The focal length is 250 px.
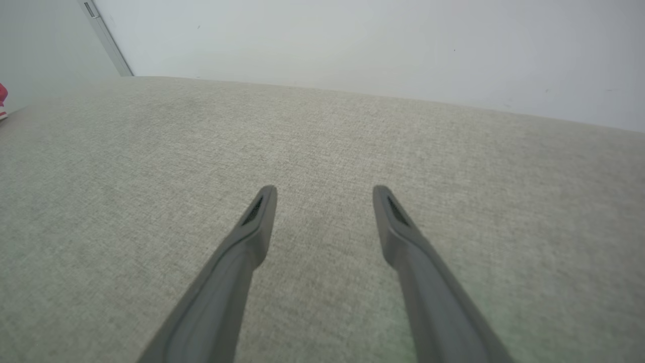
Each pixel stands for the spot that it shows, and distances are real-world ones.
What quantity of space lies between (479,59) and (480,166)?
27.3 centimetres

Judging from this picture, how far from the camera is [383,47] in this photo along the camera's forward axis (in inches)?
14.93

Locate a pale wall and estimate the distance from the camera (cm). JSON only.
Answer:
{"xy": [352, 40], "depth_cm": 39.2}

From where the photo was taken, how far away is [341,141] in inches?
7.15

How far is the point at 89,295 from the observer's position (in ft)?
0.345

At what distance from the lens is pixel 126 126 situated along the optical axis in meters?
0.231

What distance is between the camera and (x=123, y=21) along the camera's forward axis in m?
0.596

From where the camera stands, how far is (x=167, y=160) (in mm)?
179

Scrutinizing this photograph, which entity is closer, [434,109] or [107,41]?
[434,109]

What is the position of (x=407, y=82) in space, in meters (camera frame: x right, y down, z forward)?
(0.140, -0.155, 0.396)

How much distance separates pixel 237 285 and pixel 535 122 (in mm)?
250

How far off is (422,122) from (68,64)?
0.830 meters

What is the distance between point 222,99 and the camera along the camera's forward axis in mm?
271

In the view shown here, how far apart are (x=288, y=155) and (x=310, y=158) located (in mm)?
16

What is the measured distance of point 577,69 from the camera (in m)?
0.294

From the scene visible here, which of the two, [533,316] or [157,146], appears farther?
[157,146]

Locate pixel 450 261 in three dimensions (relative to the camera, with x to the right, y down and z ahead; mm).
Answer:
(55, 36, 103)

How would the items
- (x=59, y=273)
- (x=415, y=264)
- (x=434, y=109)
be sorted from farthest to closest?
(x=434, y=109)
(x=59, y=273)
(x=415, y=264)
